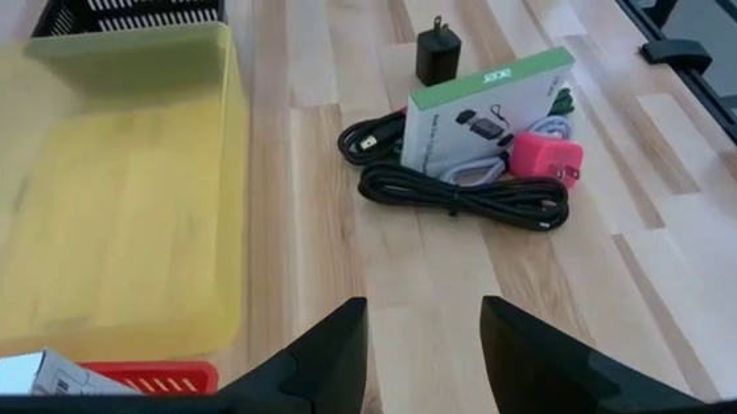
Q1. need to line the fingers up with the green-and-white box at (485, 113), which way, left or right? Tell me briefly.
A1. Right, judging by the image.

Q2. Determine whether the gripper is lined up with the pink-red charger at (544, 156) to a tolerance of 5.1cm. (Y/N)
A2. N.

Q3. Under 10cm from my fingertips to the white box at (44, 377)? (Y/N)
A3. N.

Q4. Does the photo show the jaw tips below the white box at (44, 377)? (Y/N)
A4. N.

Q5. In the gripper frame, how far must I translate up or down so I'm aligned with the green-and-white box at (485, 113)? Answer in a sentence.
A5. Move 3.9cm up.

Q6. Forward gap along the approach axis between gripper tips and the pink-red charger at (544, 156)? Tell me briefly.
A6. 19.7cm from the fingertips.

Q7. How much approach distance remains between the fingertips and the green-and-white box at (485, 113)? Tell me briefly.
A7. Roughly 20.3cm ahead of the tips.

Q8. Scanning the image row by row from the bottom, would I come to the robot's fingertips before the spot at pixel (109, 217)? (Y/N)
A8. Y.

